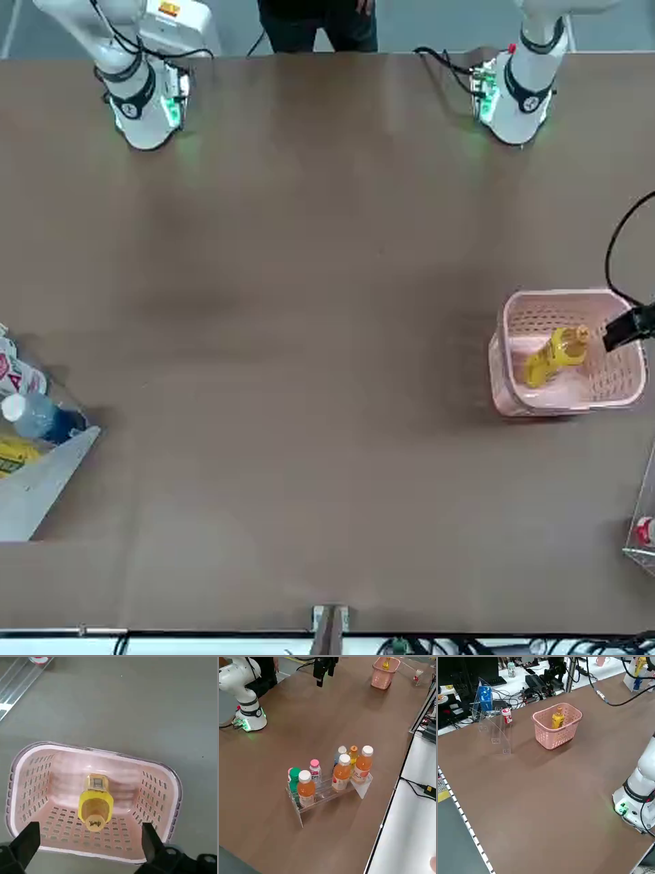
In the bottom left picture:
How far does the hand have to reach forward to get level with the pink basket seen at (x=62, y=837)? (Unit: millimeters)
185 millimeters

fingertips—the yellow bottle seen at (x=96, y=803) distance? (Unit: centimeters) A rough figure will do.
13 centimeters

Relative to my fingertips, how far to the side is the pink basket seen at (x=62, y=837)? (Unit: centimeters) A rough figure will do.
left 7 centimeters

